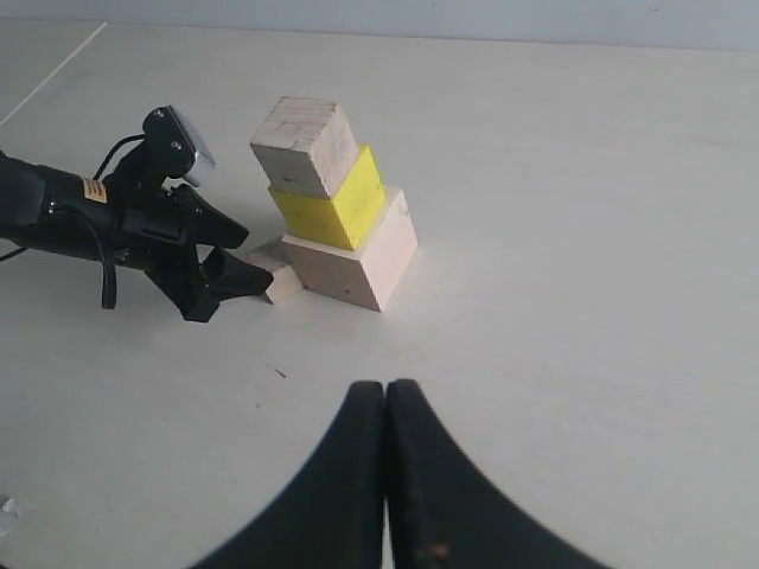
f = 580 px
[request] Let's figure out how wide the small cube seen at (304, 147) is. Report lengths in mm. Number only.
[reply] 69
[request] Work out how far the yellow cube seen at (338, 222) is from the small cube seen at (304, 147). Report lengths in mm. Number only.
[reply] 74
[request] How far off is the yellow cube seen at (338, 222) from whoever took this picture in mm? Number only.
[reply] 441
